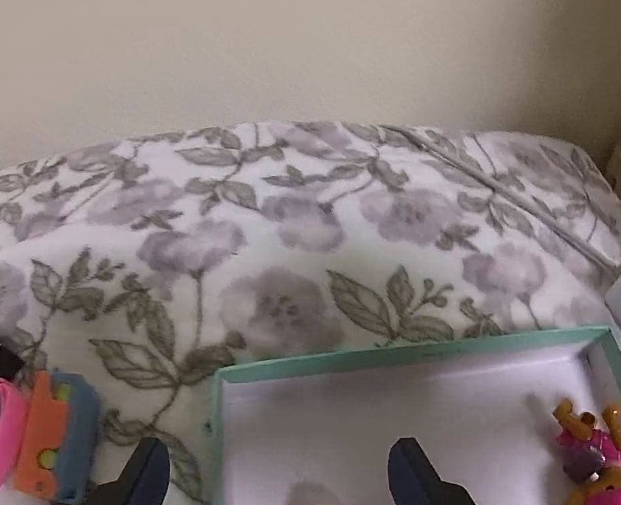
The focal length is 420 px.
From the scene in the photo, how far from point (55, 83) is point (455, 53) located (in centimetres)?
38.2

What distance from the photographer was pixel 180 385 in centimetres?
20.6

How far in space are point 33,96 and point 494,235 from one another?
1.427 ft

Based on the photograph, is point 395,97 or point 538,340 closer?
point 538,340

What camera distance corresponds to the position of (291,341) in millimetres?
226

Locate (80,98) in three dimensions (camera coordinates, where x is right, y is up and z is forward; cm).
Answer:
(-21.6, 16.2, 34.3)

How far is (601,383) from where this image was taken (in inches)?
8.02

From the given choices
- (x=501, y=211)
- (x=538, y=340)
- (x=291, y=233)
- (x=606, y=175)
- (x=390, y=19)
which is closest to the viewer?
(x=538, y=340)

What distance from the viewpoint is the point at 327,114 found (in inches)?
15.33

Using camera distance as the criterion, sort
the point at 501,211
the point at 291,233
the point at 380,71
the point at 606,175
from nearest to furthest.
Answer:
the point at 291,233 < the point at 501,211 < the point at 380,71 < the point at 606,175

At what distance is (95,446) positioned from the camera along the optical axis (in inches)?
7.06

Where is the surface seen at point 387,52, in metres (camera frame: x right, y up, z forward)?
(0.074, 0.191, 0.355)

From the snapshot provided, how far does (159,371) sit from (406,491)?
0.540ft

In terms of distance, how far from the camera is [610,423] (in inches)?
6.48

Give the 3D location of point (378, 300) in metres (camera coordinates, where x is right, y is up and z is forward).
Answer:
(0.041, -0.028, 0.246)

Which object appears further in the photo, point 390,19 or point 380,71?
point 380,71

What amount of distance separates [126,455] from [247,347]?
0.291 feet

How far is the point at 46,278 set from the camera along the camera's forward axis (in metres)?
0.253

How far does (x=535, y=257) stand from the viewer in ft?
0.903

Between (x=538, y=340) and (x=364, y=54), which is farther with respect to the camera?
(x=364, y=54)

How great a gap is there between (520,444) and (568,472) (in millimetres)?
35

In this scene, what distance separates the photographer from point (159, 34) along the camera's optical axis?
317 mm

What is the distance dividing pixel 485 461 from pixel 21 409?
246 millimetres
